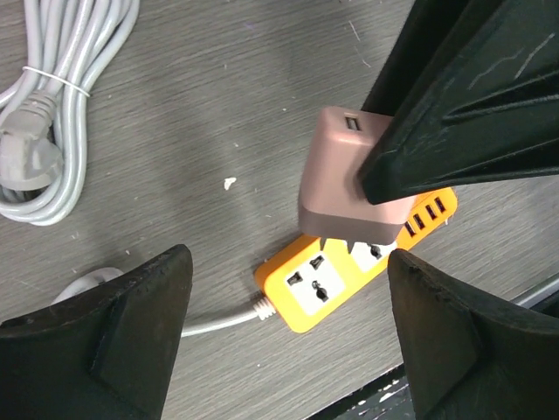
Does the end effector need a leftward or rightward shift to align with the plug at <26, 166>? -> The plug at <26, 166>? left.
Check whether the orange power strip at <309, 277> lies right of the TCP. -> Yes.
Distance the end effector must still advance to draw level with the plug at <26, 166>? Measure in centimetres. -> 6.7 cm in the pointing direction.
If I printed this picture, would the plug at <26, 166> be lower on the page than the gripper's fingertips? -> No.
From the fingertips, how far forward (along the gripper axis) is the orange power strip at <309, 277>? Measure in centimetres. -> 4.9 cm.
